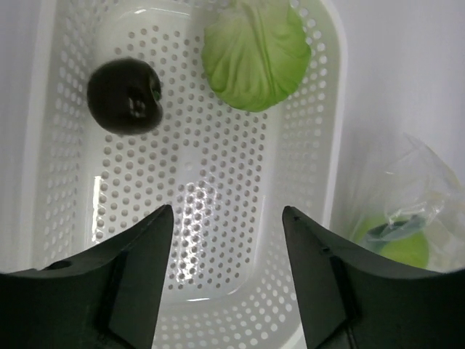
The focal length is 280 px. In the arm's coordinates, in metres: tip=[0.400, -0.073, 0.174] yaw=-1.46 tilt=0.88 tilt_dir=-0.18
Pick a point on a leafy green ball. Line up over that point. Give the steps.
Leafy green ball: at (256, 54)
Spot straight below the gripper: (182, 189)
Gap right in the picture ≈ 0.045 m
Gap up in the picture ≈ 0.116 m
Picture right, in the arm's axes = (cos(yaw), sin(yaw)) = (cos(-1.46), sin(-1.46)) = (0.111, -0.994)
Picture up, in the arm's axes = (-sin(yaw), cos(yaw)) = (0.994, 0.111)
Move = gap right × picture right + gap up × picture up = 0.045 × (0.111, -0.994) + 0.116 × (0.994, 0.111) = (0.120, -0.032) m
Goal = tip + move = (0.400, -0.073) + (0.120, -0.032) = (0.520, -0.105) m
Length of the move = √(0.120² + (-0.032)²) = 0.124 m
Already lined up (within 0.02 m)? 0.124 ≥ 0.02, so no
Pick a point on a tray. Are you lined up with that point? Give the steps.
Tray: at (320, 109)
Spot straight below the gripper: (182, 189)
Gap right in the picture ≈ 0.123 m
Gap up in the picture ≈ 0.082 m
Picture right, in the arm's axes = (cos(yaw), sin(yaw)) = (cos(-1.46), sin(-1.46)) = (0.111, -0.994)
Picture up, in the arm's axes = (-sin(yaw), cos(yaw)) = (0.994, 0.111)
Move = gap right × picture right + gap up × picture up = 0.123 × (0.111, -0.994) + 0.082 × (0.994, 0.111) = (0.095, -0.113) m
Goal = tip + move = (0.400, -0.073) + (0.095, -0.113) = (0.495, -0.186) m
Length of the move = √(0.095² + (-0.113)²) = 0.148 m
Lined up (within 0.02 m)? 0.148 ≥ 0.02, so no
